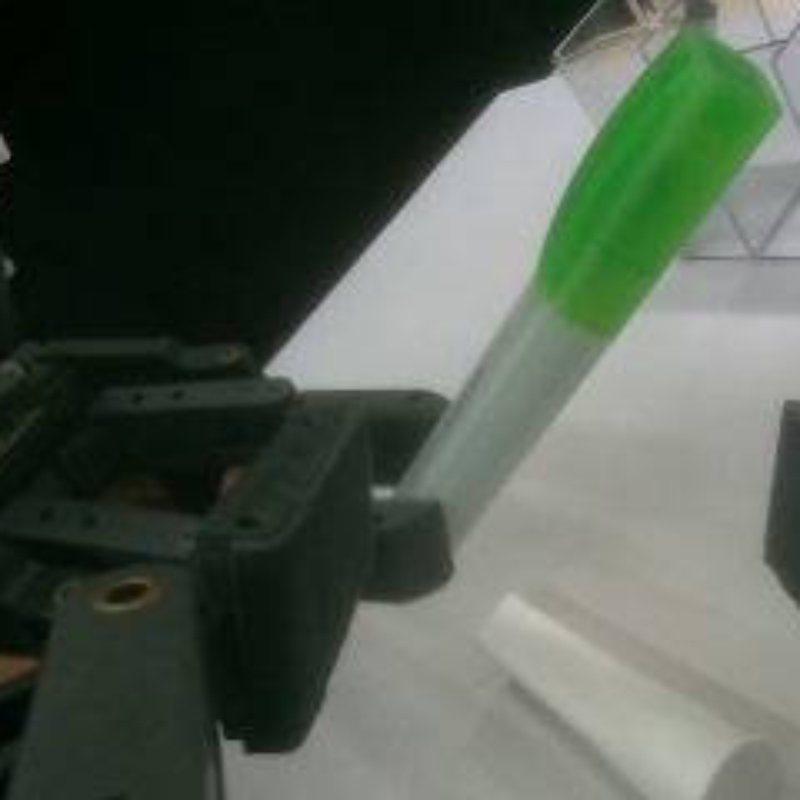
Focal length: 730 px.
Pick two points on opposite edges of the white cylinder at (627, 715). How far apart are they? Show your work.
Actual span: about 2.1 cm
Edges: (604, 756), (648, 681)
Apparent span = sqrt((648 - 604)^2 + (756 - 681)^2) = 87 px
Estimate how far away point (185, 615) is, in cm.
6.2
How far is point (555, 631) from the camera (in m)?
0.20
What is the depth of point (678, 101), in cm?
9.1
